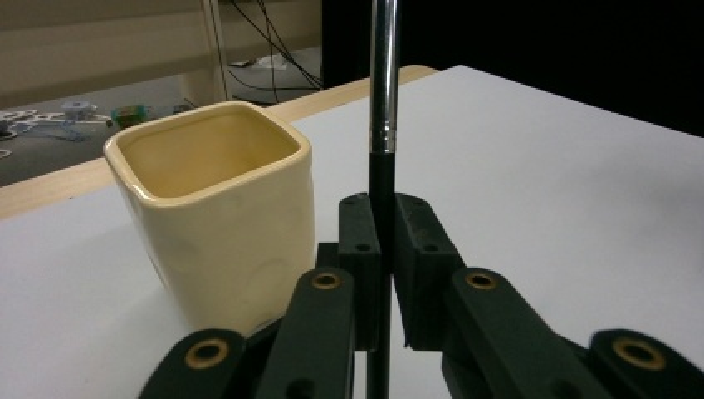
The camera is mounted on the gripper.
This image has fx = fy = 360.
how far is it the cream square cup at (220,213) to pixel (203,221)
~0.007 m.

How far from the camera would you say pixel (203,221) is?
~0.150 m.

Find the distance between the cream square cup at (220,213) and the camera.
~0.153 m.

